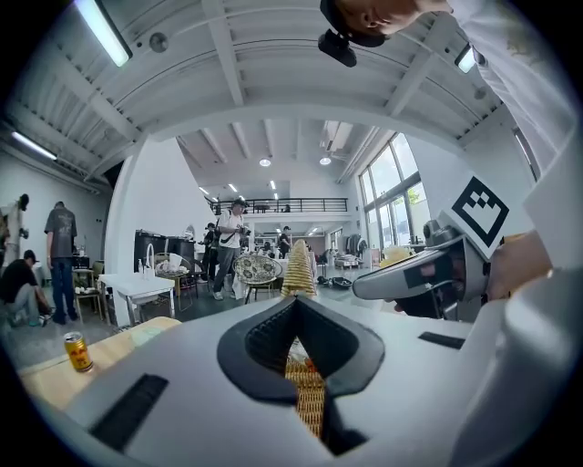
**Say whether the spot at pixel (x=296, y=210) is located less than 40 feet from the camera that shot this. (Y/N)**
Y

**Work out how far the spot at pixel (x=193, y=298) is from the camera's viewpoint.**
6 feet

**what is distance of the spot at pixel (x=385, y=202) to the camera**
15 feet

**Would you say the spot at pixel (x=301, y=212) is behind the spot at pixel (x=373, y=249), depth-wise, from the camera's view? (Y/N)**
Y

**Distance, the spot at pixel (x=301, y=212) to the spot at pixel (x=373, y=249)?**
12 feet

**What distance is the spot at pixel (x=178, y=169) from the camera at?**
8 feet

